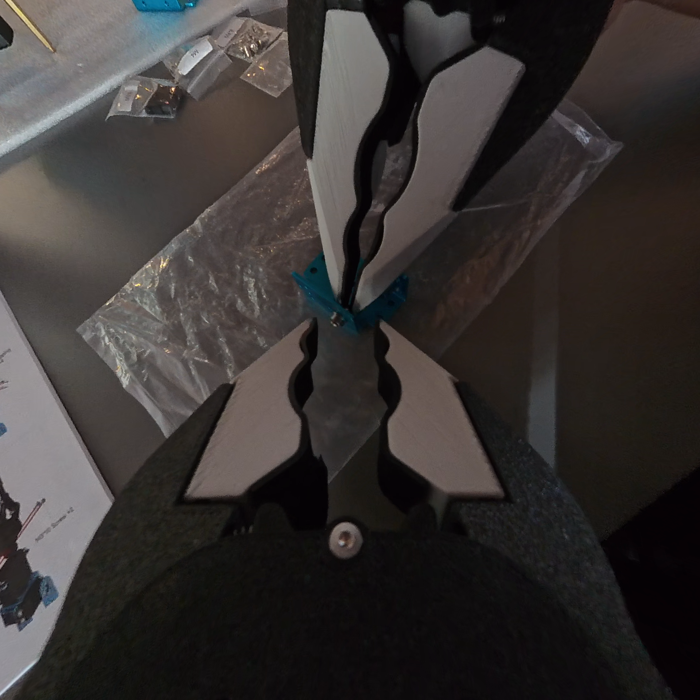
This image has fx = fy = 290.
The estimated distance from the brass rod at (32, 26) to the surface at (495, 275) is 0.410 m.
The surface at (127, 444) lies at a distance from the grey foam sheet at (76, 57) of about 0.330 m.
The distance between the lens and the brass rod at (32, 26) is 0.238 m.
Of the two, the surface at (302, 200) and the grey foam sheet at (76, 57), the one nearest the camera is the surface at (302, 200).
